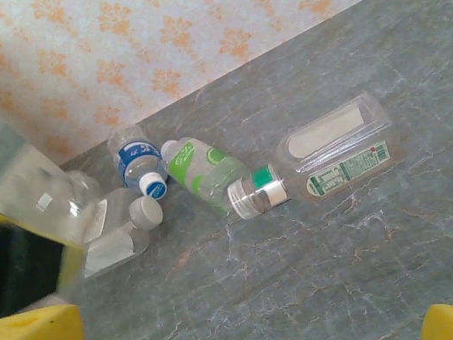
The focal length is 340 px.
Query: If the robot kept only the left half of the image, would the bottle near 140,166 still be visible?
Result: yes
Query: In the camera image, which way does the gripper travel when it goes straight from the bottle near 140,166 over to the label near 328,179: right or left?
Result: right
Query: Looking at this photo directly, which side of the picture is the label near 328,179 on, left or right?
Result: right
